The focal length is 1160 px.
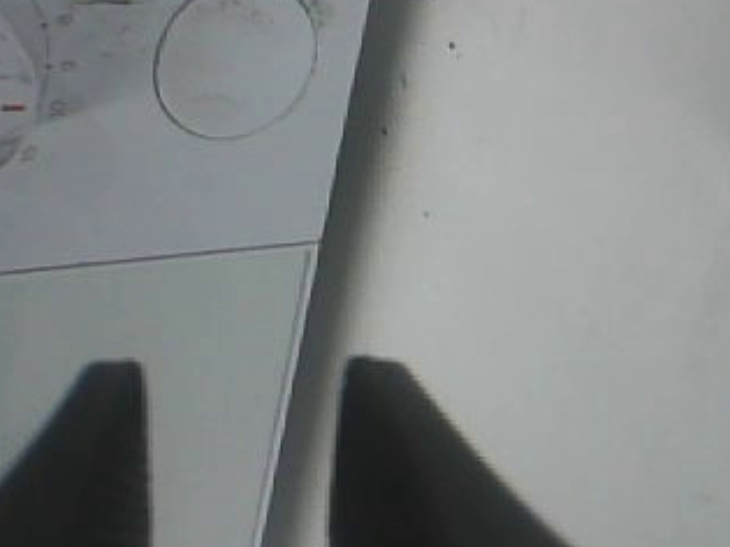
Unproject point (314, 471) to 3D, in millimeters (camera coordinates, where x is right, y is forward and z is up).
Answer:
(-14, 321, -53)

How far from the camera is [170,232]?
0.833 feet

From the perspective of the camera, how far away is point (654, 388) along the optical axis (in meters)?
0.21

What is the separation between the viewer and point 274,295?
0.916 ft

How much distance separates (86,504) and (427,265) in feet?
0.59

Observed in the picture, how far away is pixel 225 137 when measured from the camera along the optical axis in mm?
246

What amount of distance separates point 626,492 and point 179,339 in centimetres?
10.8

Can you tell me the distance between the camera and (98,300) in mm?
255

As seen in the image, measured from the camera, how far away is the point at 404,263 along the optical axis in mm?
273

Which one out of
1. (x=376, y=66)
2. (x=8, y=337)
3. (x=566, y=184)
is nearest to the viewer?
(x=566, y=184)

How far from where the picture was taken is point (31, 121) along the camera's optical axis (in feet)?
0.68

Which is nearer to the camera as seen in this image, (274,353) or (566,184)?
(566,184)

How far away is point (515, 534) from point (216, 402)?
207mm

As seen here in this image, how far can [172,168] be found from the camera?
0.24 metres

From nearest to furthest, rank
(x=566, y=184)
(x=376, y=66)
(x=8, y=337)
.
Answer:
1. (x=566, y=184)
2. (x=8, y=337)
3. (x=376, y=66)

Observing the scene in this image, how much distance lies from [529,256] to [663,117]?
0.04 metres

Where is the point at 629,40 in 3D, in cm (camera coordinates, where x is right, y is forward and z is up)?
(4.5, 20.2, 4.0)

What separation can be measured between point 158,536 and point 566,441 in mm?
125

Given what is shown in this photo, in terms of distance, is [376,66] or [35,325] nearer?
[35,325]

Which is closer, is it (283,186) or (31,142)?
(31,142)

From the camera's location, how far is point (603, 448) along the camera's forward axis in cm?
21.8

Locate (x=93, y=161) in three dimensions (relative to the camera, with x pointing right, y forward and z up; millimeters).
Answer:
(-56, 234, 23)

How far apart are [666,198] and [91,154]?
0.11m
